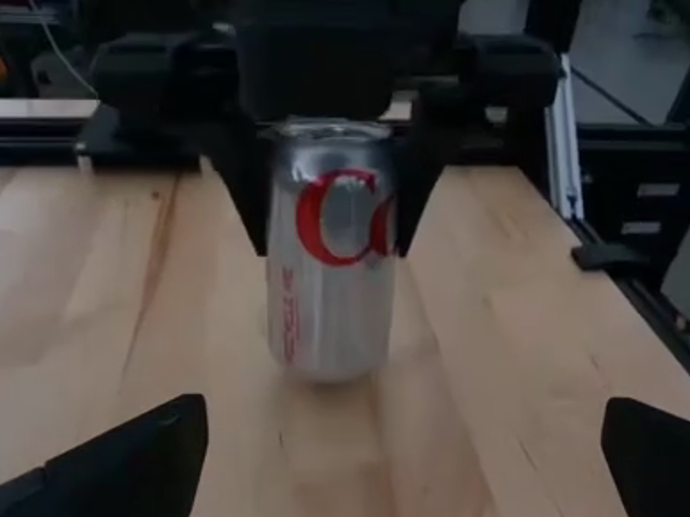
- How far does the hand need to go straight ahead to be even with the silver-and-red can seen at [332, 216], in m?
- 0.153 m
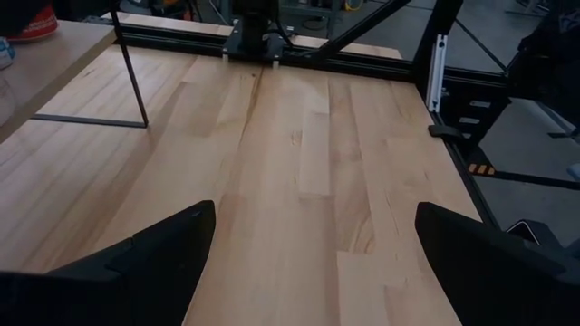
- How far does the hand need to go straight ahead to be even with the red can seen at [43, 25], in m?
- 0.219 m
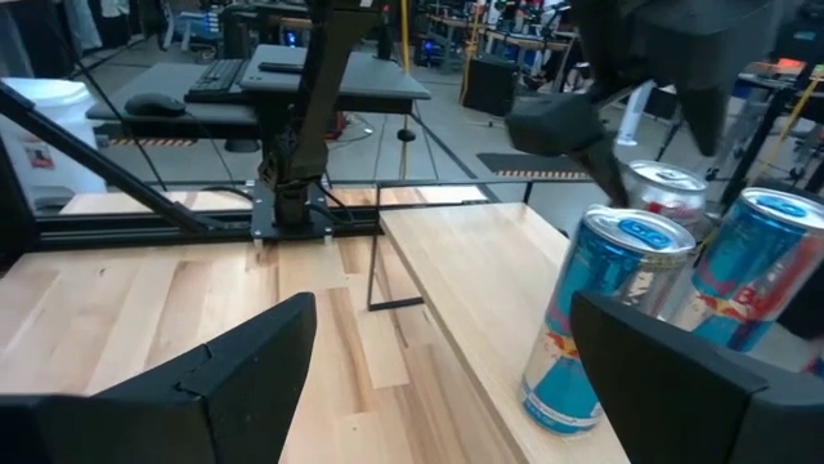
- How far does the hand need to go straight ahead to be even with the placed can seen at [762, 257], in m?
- 0.138 m
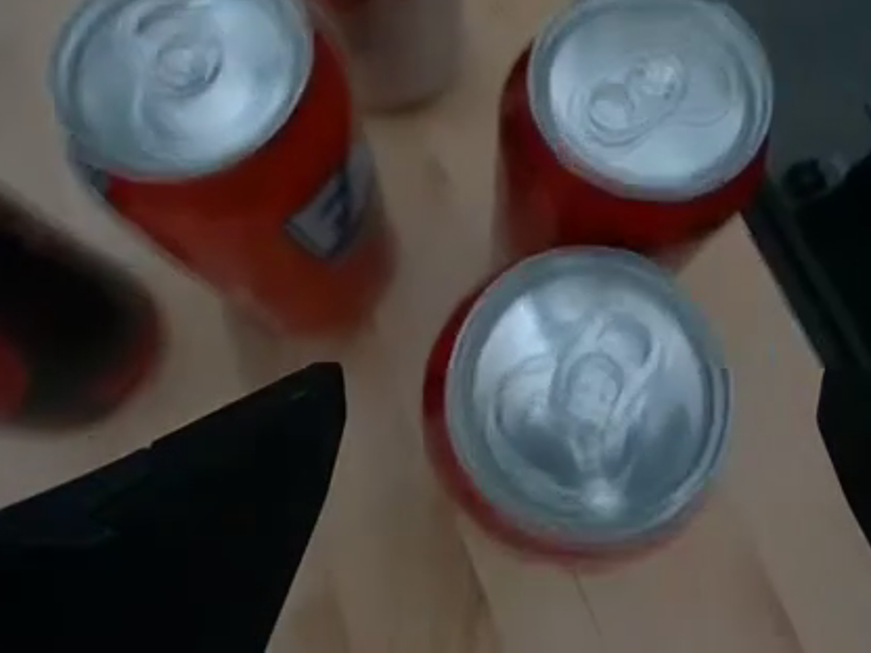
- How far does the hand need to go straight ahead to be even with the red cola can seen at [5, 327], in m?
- 0.051 m
